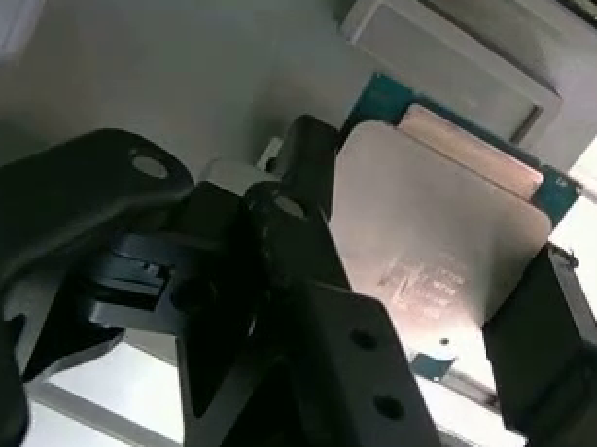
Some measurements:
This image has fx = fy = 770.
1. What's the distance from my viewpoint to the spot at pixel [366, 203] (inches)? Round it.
5 inches
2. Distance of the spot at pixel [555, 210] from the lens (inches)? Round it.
5 inches
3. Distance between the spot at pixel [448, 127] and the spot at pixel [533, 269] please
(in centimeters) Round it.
3 centimeters
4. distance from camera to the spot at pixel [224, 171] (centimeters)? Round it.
13 centimeters
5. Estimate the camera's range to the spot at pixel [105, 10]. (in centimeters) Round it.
20 centimeters
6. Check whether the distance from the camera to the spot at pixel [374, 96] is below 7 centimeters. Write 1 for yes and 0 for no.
0
